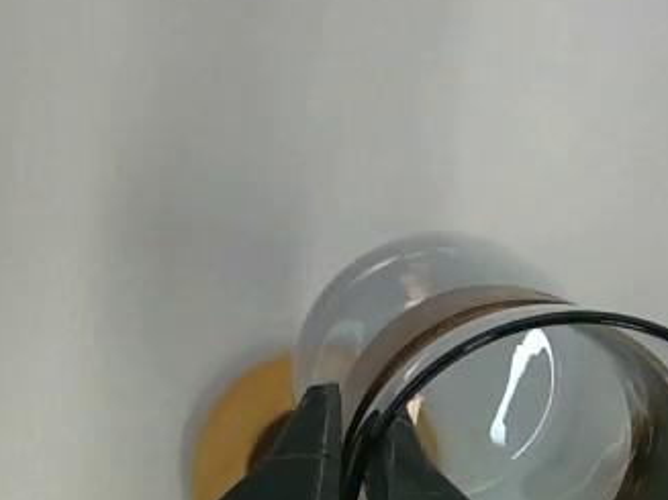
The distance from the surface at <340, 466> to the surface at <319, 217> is 30.4 cm.
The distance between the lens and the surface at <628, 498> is 17.3 cm.
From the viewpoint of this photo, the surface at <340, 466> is 10.7 cm away.
